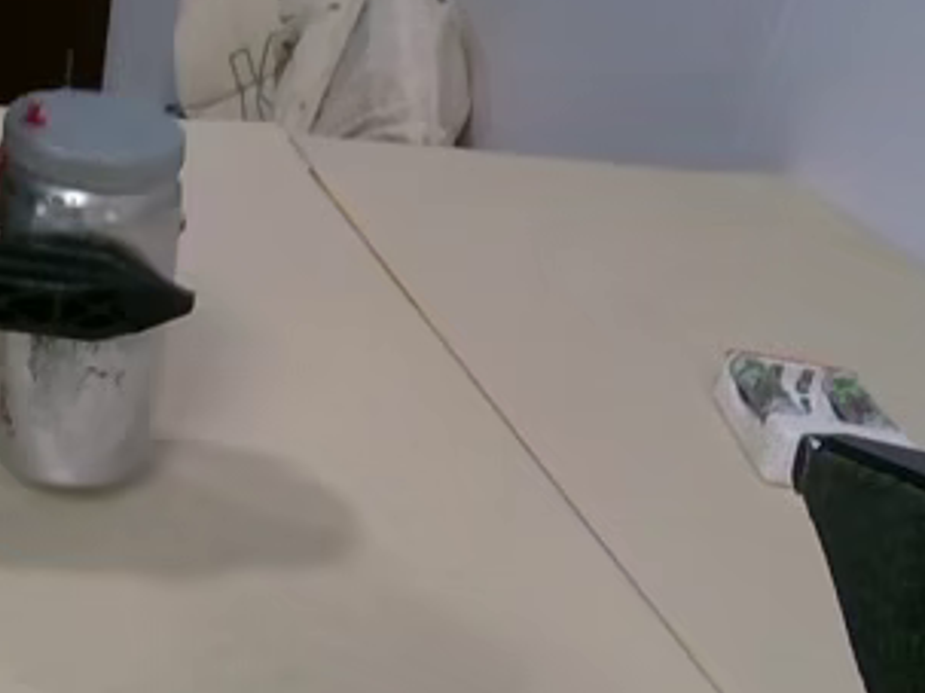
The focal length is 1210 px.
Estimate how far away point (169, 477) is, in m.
0.42
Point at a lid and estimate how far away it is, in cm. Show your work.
Pixel: (71, 138)
Opposite edges: (7, 128), (182, 157)
Size in pixels = √((182 - 7)² + (157 - 128)²) = 177 px
True size ≈ 5.1 cm
Depth = focal length × true size / size in pixels = 1210 × 5.1 / 177 = 34.9 cm
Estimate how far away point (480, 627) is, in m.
0.39
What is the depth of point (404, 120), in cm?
123.0
